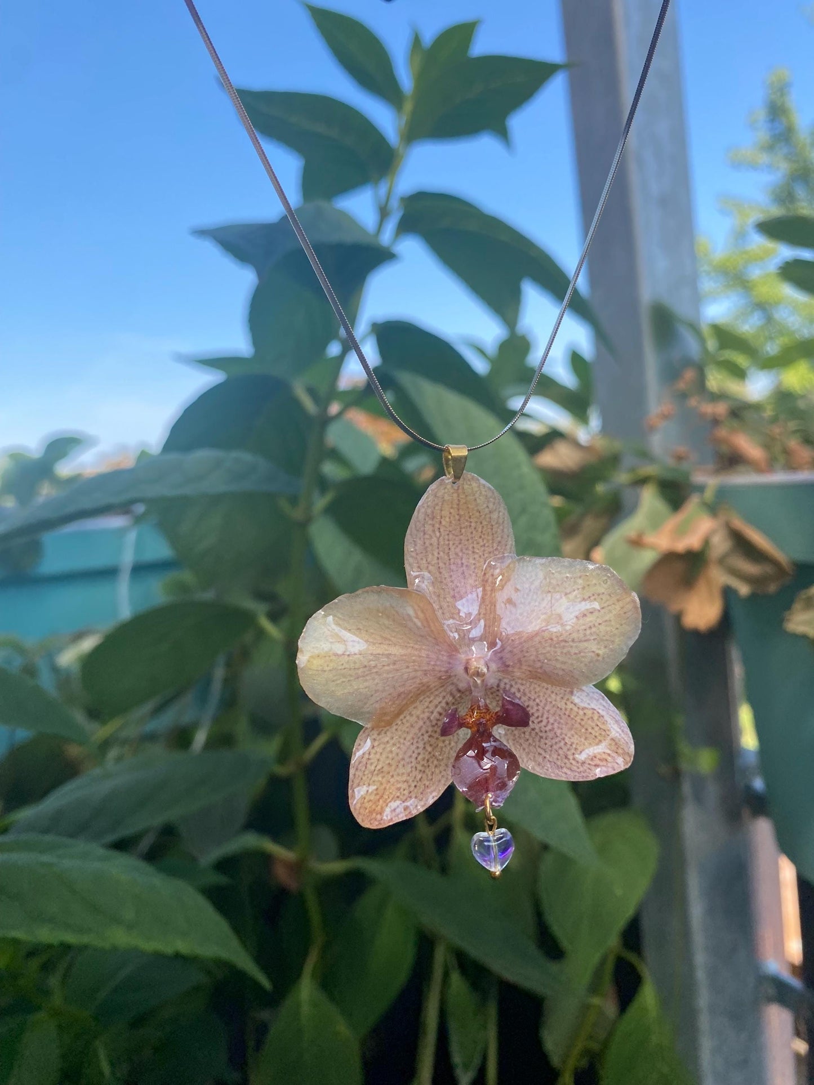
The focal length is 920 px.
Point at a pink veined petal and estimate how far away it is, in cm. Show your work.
Location: (456, 548)
Endpoints: (447, 630), (467, 472)
Span in the image = sqrt((467 - 447)**2 + (630 - 472)**2) = 159 px
True span ~ 3.2 cm
Distance = focal length * true span / span in the image = 920 * 3.2 / 159 = 18.5 cm
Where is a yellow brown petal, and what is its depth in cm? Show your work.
Location: (374, 653)
Endpoints: (298, 670), (446, 638)
Span in the image = sqrt((446 - 298)**2 + (670 - 638)**2) = 151 px
True span ~ 2.9 cm
Distance = focal length * true span / span in the image = 920 * 2.9 / 151 = 17.7 cm
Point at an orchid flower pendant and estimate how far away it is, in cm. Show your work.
Location: (473, 665)
Endpoints: (356, 818), (561, 558)
Span in the image = sqrt((561 - 356)**2 + (818 - 558)**2) = 331 px
True span ~ 6.4 cm
Distance = focal length * true span / span in the image = 920 * 6.4 / 331 = 17.8 cm
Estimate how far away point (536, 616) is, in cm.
17.5
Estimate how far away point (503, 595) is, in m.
0.18
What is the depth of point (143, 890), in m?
0.20
